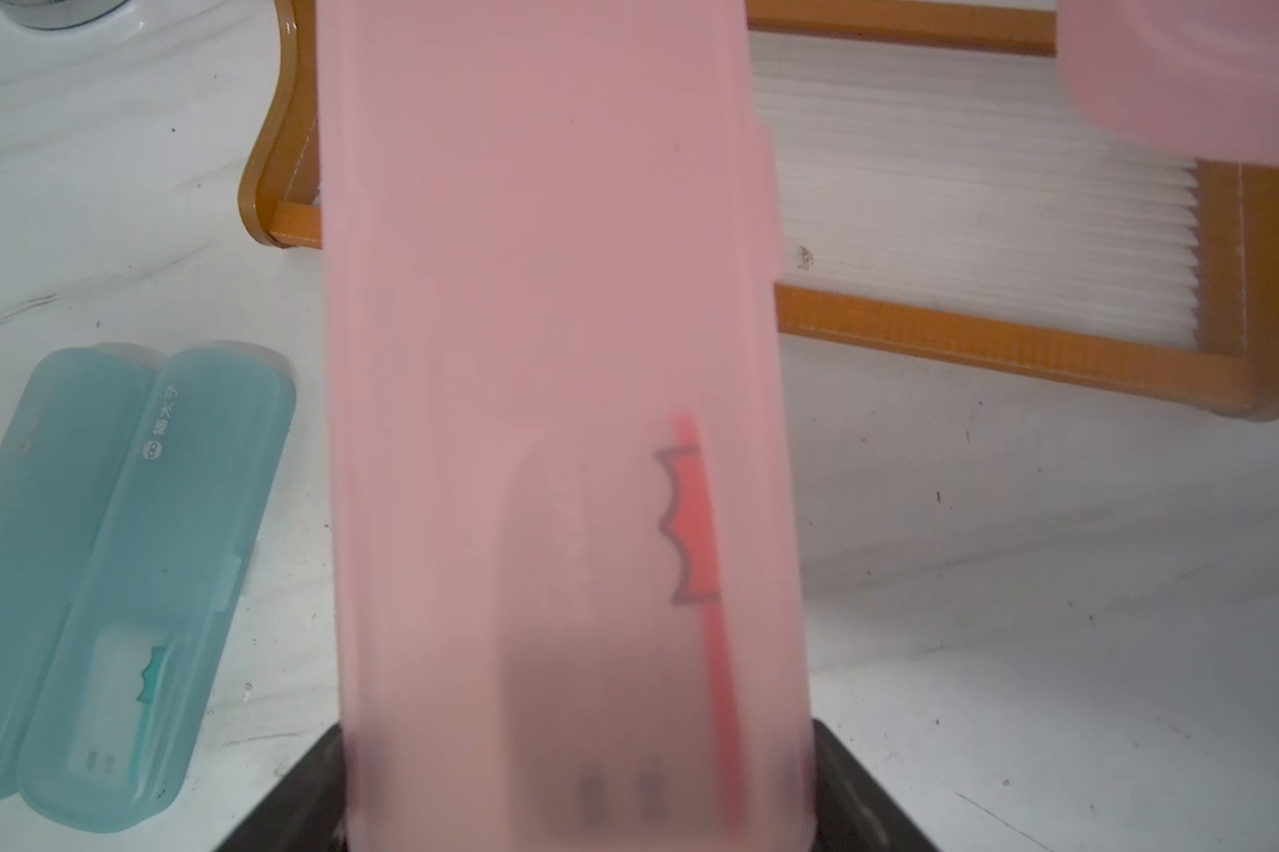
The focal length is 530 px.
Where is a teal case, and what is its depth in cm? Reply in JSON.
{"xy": [104, 757], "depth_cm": 24.4}
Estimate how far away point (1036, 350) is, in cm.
24.0
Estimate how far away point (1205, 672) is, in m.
0.222
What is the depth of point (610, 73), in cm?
9.2
